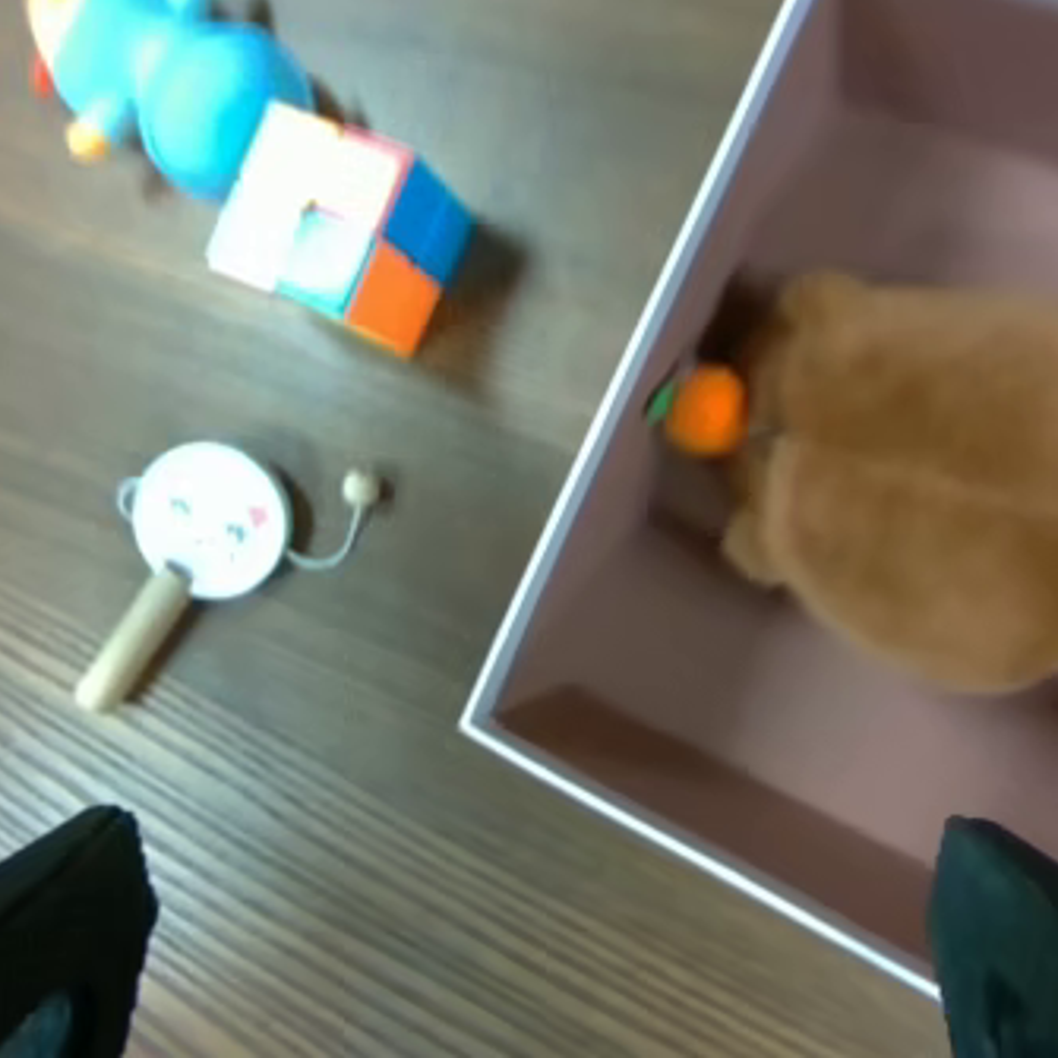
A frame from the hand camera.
(1) To make the brown plush toy's bounding box enclose the two-by-two puzzle cube @ (339, 235) as well, do you extend it on the left or right side? Answer in JSON.
Solution: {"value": "left"}
(2) In a horizontally mirrored copy of this shot, the two-by-two puzzle cube @ (339, 235) sits on which side of the brown plush toy, left or right? Answer in JSON.
Solution: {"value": "right"}
